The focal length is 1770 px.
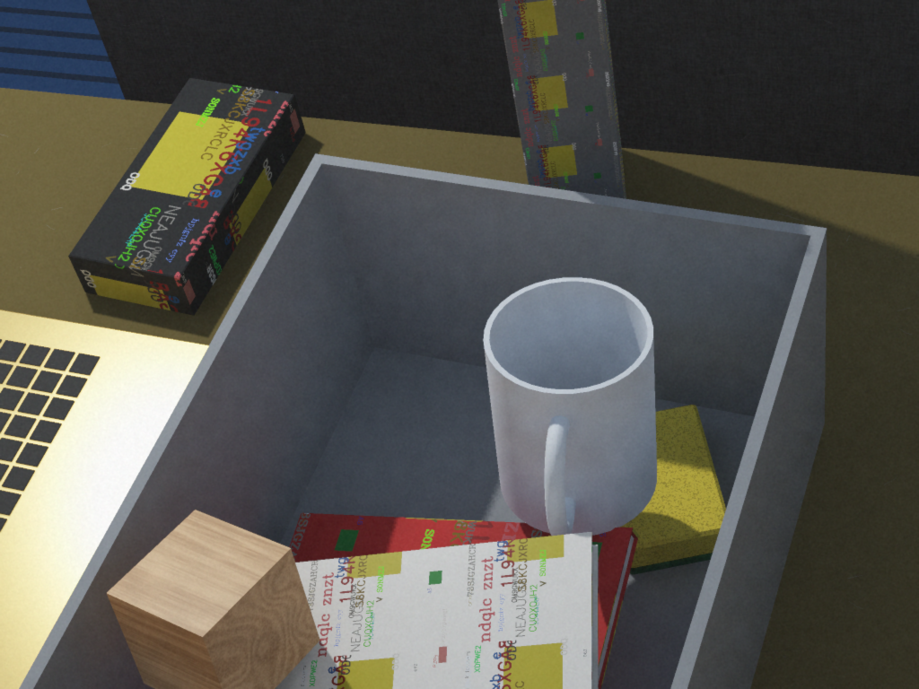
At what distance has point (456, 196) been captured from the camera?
1011mm

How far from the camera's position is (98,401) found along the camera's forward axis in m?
1.149

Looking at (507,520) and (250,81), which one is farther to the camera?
(250,81)

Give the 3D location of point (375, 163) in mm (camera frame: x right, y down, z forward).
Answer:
(-49, -105, 1023)

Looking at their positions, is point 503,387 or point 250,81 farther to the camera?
point 250,81

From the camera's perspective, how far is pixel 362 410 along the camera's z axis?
3.683ft

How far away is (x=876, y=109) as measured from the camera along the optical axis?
57.92 inches

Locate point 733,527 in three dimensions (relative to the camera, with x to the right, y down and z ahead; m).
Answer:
(0.128, 0.086, 0.826)

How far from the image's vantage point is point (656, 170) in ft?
4.021

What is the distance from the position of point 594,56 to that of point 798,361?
19.6 centimetres

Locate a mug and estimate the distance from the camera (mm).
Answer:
[577,422], 877 mm

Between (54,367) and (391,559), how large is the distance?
0.382 meters

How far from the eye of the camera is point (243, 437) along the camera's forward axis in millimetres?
993

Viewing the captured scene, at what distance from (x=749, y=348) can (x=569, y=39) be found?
0.706ft

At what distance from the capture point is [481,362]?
112.8 centimetres

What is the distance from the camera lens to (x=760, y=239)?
952 mm

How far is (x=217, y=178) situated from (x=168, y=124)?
0.075 m

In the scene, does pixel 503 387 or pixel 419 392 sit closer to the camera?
pixel 503 387

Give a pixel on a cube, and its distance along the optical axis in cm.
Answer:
(214, 609), 81.0 cm
